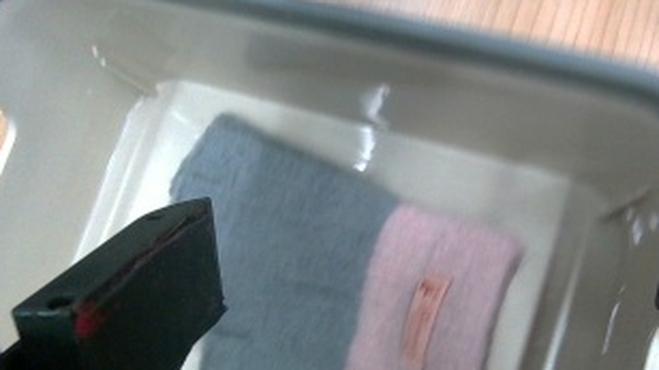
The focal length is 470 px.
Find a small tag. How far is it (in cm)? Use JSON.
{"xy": [435, 283], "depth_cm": 16.5}
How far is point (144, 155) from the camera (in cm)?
23.9
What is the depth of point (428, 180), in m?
0.208
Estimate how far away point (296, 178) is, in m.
0.191
